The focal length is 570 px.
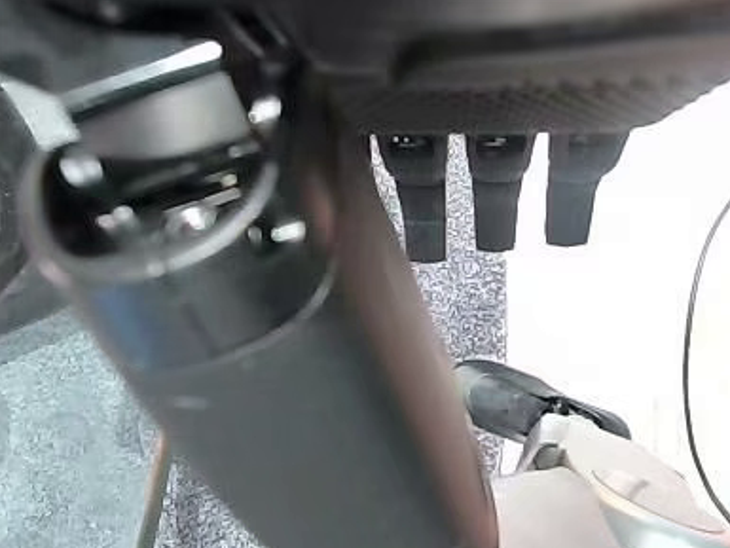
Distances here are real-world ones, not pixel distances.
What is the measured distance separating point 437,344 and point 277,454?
0.03 m

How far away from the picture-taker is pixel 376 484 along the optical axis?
0.07 m

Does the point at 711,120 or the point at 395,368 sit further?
the point at 711,120

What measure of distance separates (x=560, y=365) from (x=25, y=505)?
690 mm

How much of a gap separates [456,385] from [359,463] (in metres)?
0.02

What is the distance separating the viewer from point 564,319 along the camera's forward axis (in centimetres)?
59.4

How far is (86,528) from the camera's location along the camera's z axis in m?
0.75

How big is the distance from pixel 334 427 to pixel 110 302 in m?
0.03

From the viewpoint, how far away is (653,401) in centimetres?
56.0

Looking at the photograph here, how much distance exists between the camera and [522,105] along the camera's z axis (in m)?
0.07

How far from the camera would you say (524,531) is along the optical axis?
6.39 inches

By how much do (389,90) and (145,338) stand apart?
36 millimetres

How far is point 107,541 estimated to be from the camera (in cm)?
73.7

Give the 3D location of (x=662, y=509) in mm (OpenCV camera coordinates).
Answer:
(156, 124, 276)

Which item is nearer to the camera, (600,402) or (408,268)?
(408,268)

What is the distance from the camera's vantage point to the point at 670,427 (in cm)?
55.4

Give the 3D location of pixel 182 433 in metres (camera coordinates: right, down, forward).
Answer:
(-0.020, 0.018, 0.066)

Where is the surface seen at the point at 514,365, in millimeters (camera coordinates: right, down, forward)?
(164, 99, 600)

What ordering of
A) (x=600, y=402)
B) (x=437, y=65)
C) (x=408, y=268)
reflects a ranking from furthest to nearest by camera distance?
(x=600, y=402) → (x=408, y=268) → (x=437, y=65)

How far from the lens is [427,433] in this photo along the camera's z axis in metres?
0.07

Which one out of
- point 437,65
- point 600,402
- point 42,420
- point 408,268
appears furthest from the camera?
point 42,420

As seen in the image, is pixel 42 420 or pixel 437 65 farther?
pixel 42 420
